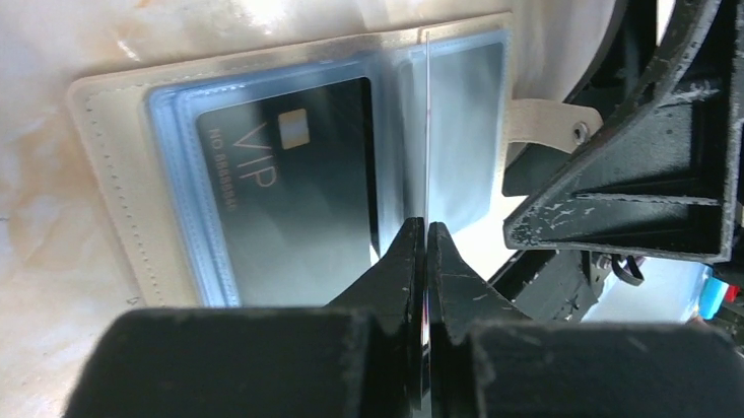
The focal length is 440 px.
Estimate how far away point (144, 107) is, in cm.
11.0
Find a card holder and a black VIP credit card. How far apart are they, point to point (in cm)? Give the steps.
Card holder: pixel (146, 111), depth ≈ 11.0 cm
Black VIP credit card: pixel (286, 143), depth ≈ 13.8 cm
Gap in the image plane ≈ 2.8 cm
Depth gap = 13.8 − 11.0 = 2.8 cm
Total distance = √(gap in the image plane² + depth gap²) = √(2.8² + 2.8²) = 4.0 cm
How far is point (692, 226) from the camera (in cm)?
16.5
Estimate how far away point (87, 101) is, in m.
0.10
